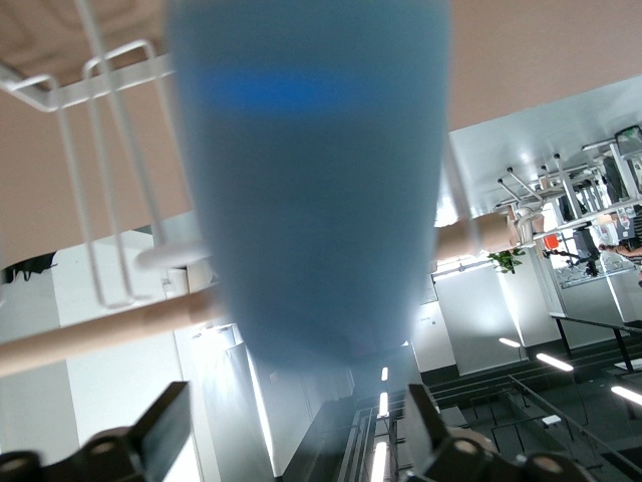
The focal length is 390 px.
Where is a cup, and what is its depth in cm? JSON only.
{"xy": [310, 181], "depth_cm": 11.4}
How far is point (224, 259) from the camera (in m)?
0.123
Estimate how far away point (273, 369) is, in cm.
13.9
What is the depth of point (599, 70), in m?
0.451
